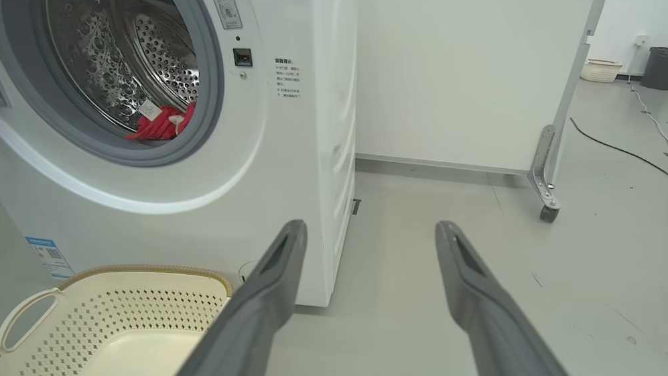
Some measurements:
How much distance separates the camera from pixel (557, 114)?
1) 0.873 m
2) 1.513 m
1) 0.873 m
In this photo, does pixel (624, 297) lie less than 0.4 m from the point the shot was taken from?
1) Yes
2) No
2) No
